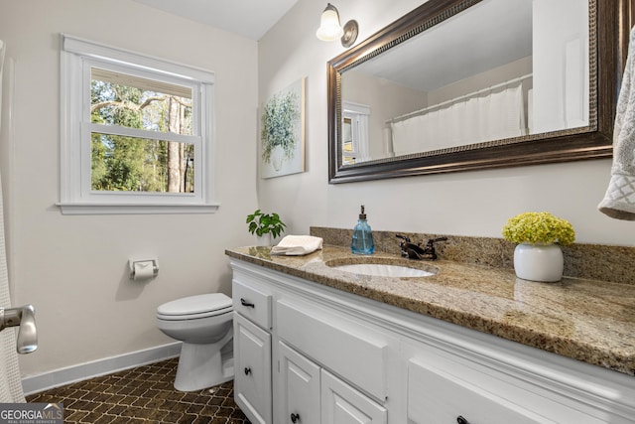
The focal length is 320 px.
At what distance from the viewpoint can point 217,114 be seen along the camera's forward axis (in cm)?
254

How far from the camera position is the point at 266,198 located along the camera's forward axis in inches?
104

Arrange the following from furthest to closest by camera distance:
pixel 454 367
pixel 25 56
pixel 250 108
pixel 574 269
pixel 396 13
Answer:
pixel 250 108 → pixel 25 56 → pixel 396 13 → pixel 574 269 → pixel 454 367

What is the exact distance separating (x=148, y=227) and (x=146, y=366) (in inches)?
37.9

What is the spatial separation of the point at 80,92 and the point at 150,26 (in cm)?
68

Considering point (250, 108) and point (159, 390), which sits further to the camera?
point (250, 108)

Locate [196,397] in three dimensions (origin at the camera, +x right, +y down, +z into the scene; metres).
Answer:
(-0.69, 1.07, 1.83)

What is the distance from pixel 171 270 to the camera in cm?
234

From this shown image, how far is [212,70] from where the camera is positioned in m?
2.51

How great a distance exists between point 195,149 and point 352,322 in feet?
6.75

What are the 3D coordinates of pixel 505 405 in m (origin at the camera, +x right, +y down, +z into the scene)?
(0.34, 0.35, 0.57)

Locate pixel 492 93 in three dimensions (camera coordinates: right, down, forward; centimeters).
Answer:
(64, -43, 116)

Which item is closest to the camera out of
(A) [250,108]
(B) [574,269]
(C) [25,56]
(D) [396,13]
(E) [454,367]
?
(E) [454,367]

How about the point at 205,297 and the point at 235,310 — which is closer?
the point at 235,310

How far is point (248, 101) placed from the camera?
106 inches

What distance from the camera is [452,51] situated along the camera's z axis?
4.25 ft

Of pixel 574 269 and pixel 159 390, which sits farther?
pixel 159 390

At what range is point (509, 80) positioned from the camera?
111 cm

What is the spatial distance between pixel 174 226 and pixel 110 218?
1.31 feet

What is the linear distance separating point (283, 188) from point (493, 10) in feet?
5.41

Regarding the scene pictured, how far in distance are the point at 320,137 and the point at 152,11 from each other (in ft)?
5.09

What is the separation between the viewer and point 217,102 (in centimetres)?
254

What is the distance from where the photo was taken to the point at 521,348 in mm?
562
